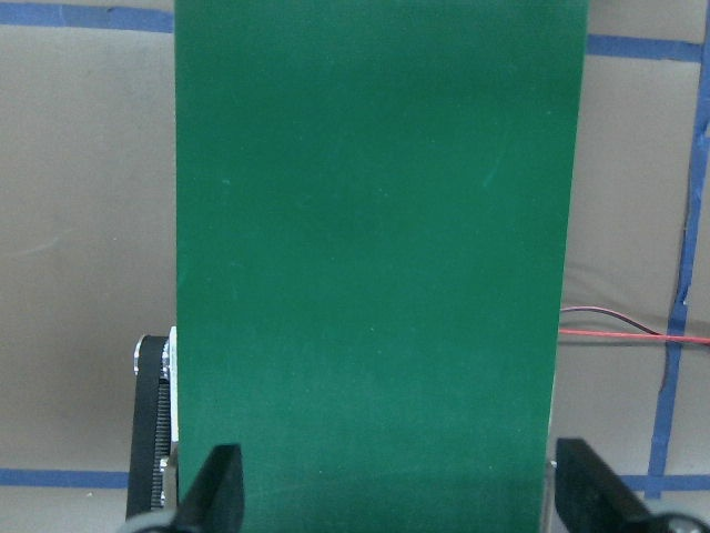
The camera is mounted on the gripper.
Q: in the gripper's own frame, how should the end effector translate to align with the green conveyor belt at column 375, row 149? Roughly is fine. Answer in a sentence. Correction is 5 mm left and 97 mm up.
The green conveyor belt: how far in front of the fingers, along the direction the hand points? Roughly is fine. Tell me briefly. About 42 mm.
